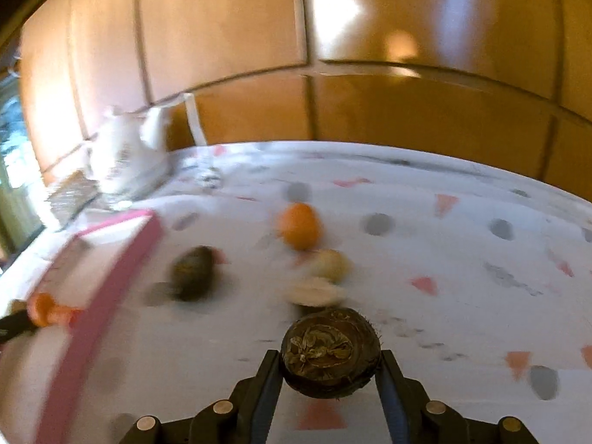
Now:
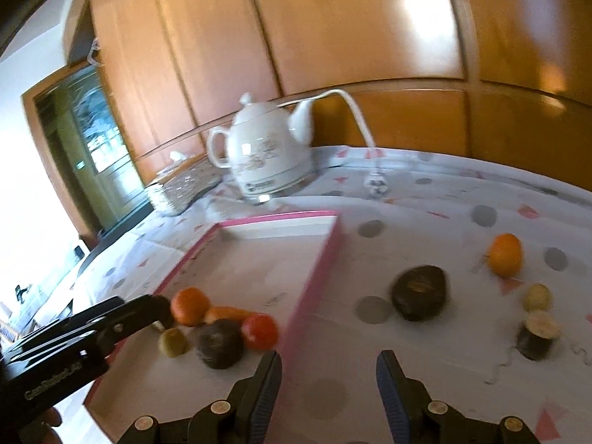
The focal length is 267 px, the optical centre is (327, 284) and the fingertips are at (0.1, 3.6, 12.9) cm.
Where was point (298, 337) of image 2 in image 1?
[98, 326]
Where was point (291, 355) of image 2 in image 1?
[91, 341]
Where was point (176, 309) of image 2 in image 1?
[34, 312]
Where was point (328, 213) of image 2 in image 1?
[143, 213]
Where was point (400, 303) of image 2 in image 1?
[172, 285]
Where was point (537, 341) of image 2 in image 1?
[309, 311]
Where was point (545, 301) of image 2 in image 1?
[335, 267]
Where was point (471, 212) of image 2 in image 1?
[283, 191]
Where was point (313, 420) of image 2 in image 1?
[101, 394]
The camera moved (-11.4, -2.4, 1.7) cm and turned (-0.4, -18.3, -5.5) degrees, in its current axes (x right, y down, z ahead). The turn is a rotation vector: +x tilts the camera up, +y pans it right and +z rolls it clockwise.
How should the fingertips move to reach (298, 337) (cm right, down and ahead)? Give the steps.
Match in image 1: (98, 326)
Lens distortion: too large to triangulate
Estimated depth ~ 19.9 cm
Right of the camera = (x - centre x) * depth / focal length = (298 - 327) * 19.9 / 267 = -2.2 cm
Down from the camera = (y - centre y) * depth / focal length = (337 - 284) * 19.9 / 267 = 4.0 cm
Offset = (right, down, depth) - fingertips = (-2.2, 4.0, 19.9) - (0.1, 3.6, 12.9) = (-2.3, 0.4, 7.0) cm
Would closing now pinch that exact spot? no
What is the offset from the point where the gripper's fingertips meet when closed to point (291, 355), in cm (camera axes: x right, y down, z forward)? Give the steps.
Match in image 1: (91, 341)
Lens distortion: too large to triangulate
Estimated depth ~ 18.8 cm
Right of the camera ~ -2.7 cm
Down from the camera ~ 5.1 cm
Offset = (right, down, depth) - fingertips = (-2.7, 5.1, 18.8) - (0.1, 3.6, 12.9) = (-2.8, 1.5, 5.9) cm
Would closing now pinch that exact spot? no
